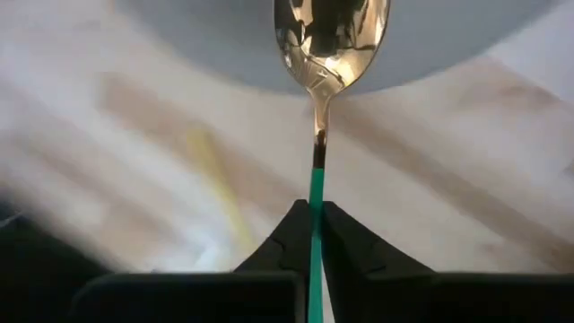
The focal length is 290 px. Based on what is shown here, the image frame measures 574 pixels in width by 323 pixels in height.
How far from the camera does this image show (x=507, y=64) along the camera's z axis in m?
0.16

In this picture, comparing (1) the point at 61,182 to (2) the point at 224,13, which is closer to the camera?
(2) the point at 224,13

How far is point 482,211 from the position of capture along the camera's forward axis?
191mm

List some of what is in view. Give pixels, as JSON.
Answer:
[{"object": "gold bowl", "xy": [331, 36]}]

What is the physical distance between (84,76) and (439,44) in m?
0.25

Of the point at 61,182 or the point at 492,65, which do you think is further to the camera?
the point at 61,182

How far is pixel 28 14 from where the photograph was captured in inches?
8.63

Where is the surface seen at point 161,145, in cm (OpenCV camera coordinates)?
(-10.0, -1.4, 22.8)

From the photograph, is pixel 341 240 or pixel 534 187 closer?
pixel 341 240

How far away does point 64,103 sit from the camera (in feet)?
0.78

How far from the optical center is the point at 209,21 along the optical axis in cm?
19.0

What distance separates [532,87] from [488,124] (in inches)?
1.11

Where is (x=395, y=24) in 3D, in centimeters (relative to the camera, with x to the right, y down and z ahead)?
(6.2, -8.0, 16.7)

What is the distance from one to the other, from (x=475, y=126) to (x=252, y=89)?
0.469ft

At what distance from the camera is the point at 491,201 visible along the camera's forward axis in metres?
0.19

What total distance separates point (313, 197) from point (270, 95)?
111 mm

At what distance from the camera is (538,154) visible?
0.566 feet

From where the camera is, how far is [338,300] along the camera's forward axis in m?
0.08
